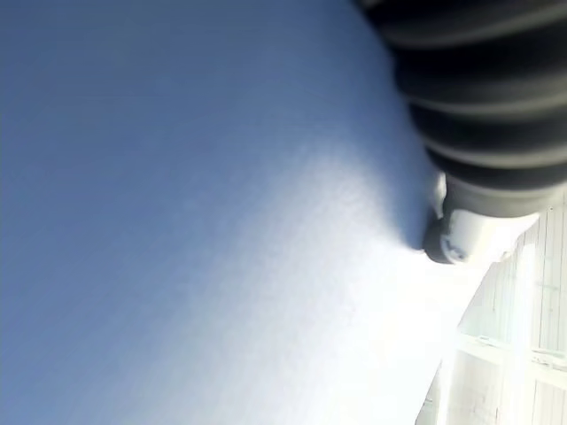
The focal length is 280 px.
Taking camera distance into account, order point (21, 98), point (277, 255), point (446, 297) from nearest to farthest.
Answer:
1. point (21, 98)
2. point (277, 255)
3. point (446, 297)

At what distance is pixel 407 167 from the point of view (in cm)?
7.2

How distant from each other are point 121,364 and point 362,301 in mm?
57

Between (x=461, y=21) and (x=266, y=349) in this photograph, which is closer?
(x=461, y=21)

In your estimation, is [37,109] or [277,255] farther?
[277,255]

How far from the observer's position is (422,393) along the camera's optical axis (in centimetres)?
11.5

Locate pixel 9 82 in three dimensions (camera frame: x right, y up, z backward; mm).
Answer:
(-35, 18, -34)

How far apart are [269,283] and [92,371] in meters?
0.04

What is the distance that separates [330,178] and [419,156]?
0.03m

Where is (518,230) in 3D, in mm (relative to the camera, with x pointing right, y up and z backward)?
(57, -1, -69)

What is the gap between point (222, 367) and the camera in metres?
0.06

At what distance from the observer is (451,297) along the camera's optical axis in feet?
0.35

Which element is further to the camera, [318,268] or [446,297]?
[446,297]

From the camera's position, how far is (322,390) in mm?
80

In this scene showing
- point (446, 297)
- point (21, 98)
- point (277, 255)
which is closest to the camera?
point (21, 98)

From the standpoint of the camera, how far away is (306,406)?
0.08m

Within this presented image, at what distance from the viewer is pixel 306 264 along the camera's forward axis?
6.7cm

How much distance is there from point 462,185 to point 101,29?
75mm

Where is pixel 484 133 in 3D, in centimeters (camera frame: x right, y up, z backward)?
(3.9, 1.9, -5.5)

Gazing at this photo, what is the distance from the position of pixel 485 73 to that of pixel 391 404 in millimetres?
112

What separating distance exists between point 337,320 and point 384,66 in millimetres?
63

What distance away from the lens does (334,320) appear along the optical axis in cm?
7.6

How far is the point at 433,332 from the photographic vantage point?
0.10 metres
